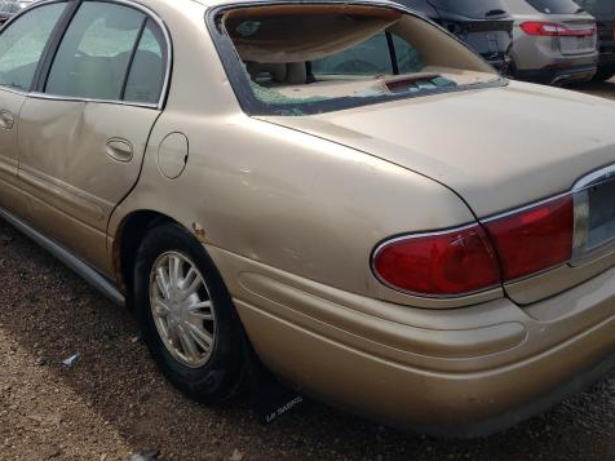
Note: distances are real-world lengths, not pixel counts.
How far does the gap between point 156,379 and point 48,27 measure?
6.10 ft

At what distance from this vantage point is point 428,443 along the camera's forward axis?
2412mm

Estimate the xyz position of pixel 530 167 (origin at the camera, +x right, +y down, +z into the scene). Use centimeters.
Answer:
(62, -18, 185)

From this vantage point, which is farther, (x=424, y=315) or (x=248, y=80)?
(x=248, y=80)

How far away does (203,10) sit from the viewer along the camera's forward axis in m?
2.50

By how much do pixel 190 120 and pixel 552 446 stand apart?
173cm

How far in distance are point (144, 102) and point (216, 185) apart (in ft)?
2.08

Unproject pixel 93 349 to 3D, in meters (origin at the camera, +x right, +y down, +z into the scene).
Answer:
(-0.97, 0.54, 3.00)

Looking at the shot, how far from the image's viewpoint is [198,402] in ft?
8.42

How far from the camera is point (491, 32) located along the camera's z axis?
276 inches

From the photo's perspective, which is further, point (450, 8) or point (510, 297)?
point (450, 8)

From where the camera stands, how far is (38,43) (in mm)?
3373

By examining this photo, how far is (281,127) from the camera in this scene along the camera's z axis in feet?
6.73

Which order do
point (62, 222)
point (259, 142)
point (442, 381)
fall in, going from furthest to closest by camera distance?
1. point (62, 222)
2. point (259, 142)
3. point (442, 381)

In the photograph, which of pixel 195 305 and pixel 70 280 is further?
pixel 70 280

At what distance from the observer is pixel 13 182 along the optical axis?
3395 millimetres

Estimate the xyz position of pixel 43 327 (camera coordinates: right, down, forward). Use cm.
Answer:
(-127, 46, 317)

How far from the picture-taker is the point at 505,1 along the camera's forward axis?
9264 mm

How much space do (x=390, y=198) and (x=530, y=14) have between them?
8253 mm

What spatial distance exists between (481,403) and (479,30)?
5.88 meters

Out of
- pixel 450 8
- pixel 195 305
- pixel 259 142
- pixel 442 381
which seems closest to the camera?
pixel 442 381

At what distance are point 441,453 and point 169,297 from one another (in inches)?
45.1

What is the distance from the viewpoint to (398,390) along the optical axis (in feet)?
5.84
